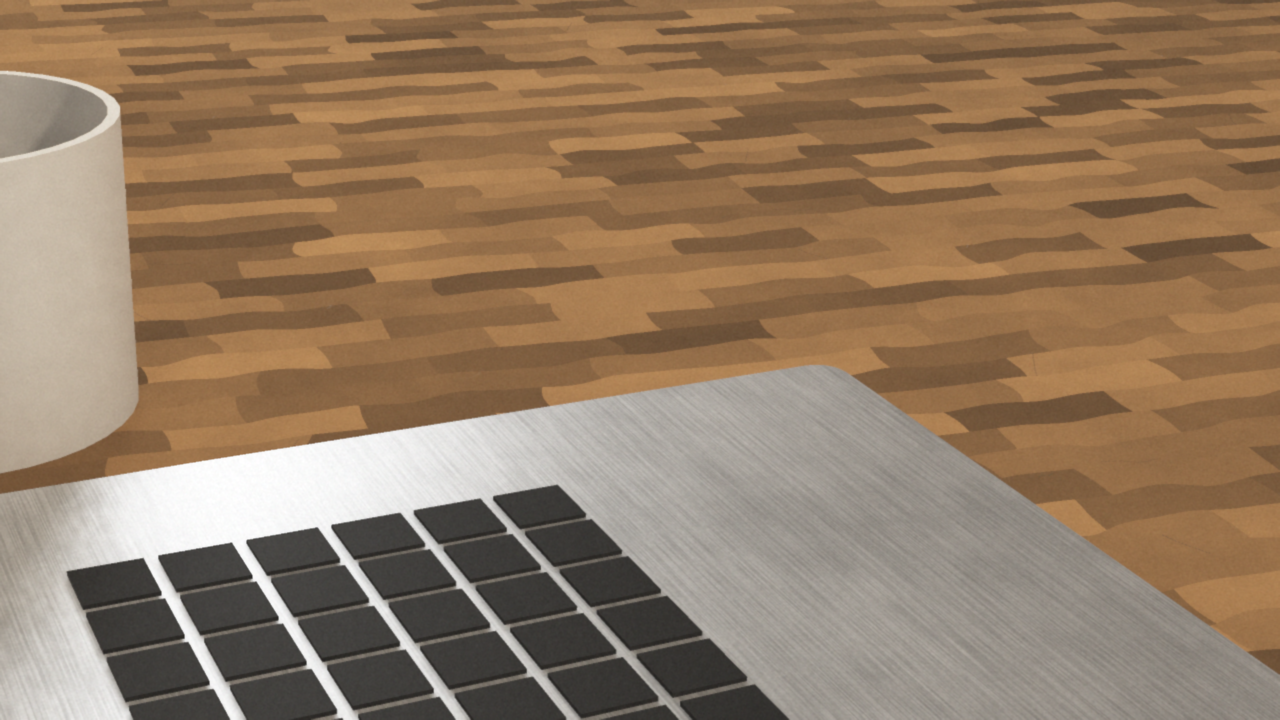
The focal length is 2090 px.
Input: In this picture, how far from the camera is pixel 266,588?
(A) 8.1 inches
(B) 17.0 inches
Output: B
Input: How far into the scene is pixel 735,652, counting from the camera?
(A) 8.2 inches
(B) 32.0 inches
(C) 16.2 inches
Output: C
Input: Which one is closer up, pixel 1120,27 or pixel 214,659?
(A) pixel 1120,27
(B) pixel 214,659
Output: B
Input: Let me know the depth of pixel 910,566.
(A) 7.9 inches
(B) 11.8 inches
(C) 17.7 inches
Output: C
Input: How far is it from pixel 1120,27 over to pixel 2,95?
(A) 12.4 inches
(B) 23.4 inches
Output: B
